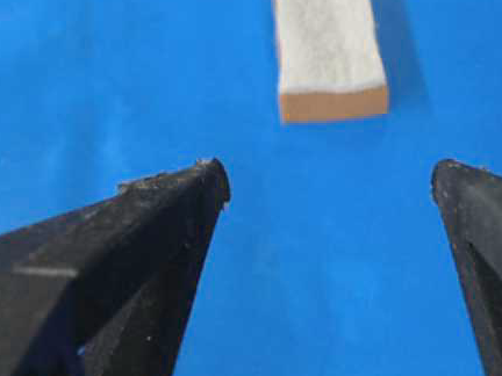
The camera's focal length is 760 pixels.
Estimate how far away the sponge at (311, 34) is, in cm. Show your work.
Physical size ≈ 5.3 cm
Edges: (277, 37), (374, 29)
Apparent size = √((374 − 277)² + (37 − 29)²) = 97 px
Distance from the camera = focal length × physical size ÷ apparent size = 760 × 5.3 ÷ 97 = 41.5 cm
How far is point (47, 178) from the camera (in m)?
0.386
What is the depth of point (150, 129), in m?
0.402
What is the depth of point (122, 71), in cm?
42.5
